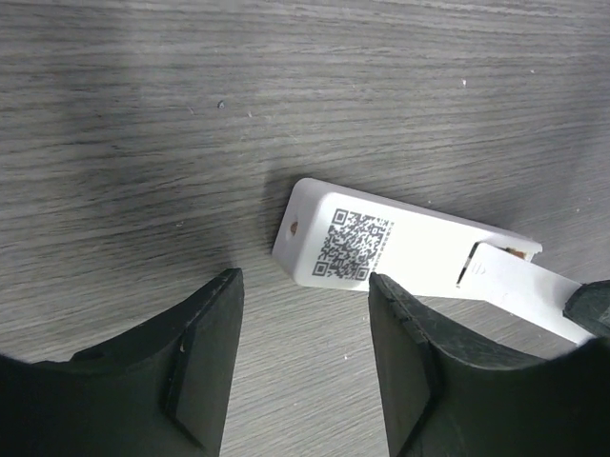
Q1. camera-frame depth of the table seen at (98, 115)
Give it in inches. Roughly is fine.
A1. 4 in

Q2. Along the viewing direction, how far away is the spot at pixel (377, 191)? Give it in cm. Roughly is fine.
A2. 17 cm

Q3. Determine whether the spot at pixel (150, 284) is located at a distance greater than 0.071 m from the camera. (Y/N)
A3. Y

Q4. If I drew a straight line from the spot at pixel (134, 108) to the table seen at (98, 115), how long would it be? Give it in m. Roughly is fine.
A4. 0.01 m

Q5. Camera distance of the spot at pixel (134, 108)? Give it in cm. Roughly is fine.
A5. 12 cm

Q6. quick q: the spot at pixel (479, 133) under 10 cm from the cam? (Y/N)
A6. N

